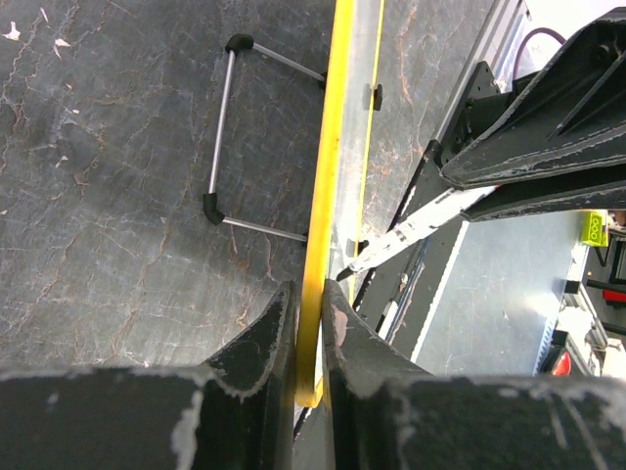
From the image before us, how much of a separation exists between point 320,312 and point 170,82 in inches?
10.43

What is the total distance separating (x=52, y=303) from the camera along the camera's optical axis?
0.864 feet

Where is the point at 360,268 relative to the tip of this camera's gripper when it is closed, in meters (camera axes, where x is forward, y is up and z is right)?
(0.009, 0.007, 0.019)

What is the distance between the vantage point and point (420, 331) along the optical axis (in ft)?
1.69

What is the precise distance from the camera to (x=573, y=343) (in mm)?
808

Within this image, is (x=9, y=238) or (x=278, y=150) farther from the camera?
(x=278, y=150)

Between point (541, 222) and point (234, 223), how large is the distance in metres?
0.64

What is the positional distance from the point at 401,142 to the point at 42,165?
14.31 inches

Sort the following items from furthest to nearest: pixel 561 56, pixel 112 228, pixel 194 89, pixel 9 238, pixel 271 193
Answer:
pixel 271 193
pixel 194 89
pixel 112 228
pixel 9 238
pixel 561 56

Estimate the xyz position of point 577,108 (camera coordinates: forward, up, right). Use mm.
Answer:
(141, 43, 89)

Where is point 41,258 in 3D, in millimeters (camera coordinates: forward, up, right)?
(260, -14, -168)

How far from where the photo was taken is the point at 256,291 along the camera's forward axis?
1.191ft

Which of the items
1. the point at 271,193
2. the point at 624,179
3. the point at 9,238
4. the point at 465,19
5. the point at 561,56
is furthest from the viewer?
the point at 465,19

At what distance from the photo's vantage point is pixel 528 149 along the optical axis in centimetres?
14.4

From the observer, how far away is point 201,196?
0.33 m

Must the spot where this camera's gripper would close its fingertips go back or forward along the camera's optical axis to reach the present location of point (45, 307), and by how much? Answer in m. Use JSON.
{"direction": "forward", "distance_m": 0.111}

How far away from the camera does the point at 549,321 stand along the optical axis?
0.79m

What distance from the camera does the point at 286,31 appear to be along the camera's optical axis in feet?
1.25

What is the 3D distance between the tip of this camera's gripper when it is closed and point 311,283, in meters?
0.02

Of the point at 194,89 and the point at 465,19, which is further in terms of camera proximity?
the point at 465,19

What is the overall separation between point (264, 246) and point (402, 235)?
8.90 inches

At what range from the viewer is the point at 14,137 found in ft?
0.82

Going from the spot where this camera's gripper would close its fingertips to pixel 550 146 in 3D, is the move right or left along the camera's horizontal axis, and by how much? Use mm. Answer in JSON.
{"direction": "right", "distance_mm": 81}

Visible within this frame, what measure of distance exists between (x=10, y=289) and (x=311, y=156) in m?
0.26

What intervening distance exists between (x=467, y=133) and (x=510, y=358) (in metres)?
0.37

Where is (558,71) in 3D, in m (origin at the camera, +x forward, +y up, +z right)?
(0.156, 0.061, 0.091)

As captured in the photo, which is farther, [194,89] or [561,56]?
[194,89]
